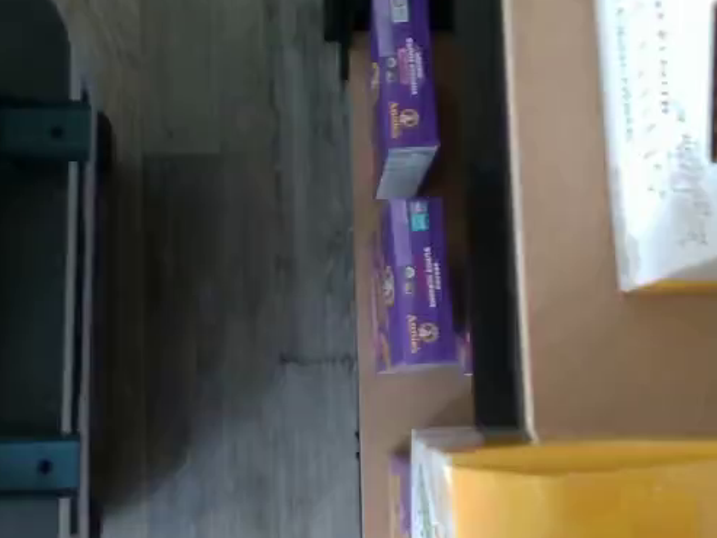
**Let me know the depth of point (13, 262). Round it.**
64 cm

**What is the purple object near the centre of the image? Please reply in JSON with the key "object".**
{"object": "Annie's product box"}

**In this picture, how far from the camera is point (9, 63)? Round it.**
66 cm

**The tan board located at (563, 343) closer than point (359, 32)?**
Yes

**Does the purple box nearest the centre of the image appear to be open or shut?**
The purple box appears to be shut.

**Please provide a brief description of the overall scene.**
The view shows tan shelf-like surfaces holding several packaged goods, including purple boxes, a white package and a yellow-orange item. To the left lies a grey, wood-patterned floor, with a dark structure along the far left edge.

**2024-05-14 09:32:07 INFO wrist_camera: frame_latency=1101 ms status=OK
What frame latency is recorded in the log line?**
1101 ms

